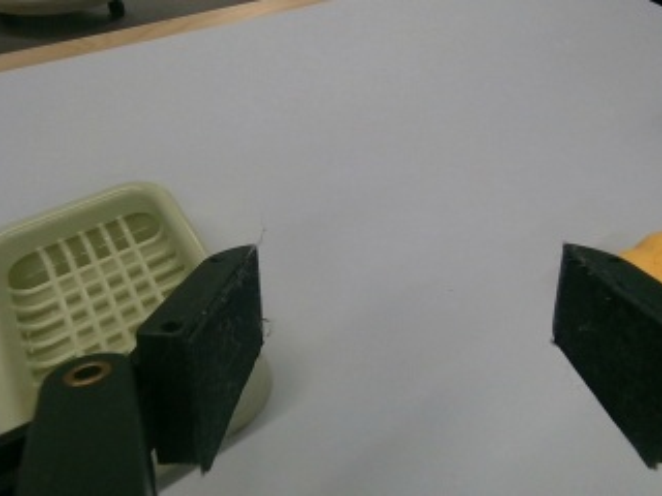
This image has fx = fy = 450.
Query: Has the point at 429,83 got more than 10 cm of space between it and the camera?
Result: yes
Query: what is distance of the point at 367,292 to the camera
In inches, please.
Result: Roughly 8.6 in from the viewpoint.
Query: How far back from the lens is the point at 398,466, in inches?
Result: Roughly 6.7 in.
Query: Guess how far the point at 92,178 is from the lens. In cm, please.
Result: I'd say 26.7 cm.
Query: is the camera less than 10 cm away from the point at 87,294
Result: no
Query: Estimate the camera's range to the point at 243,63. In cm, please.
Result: It's 34.7 cm away.
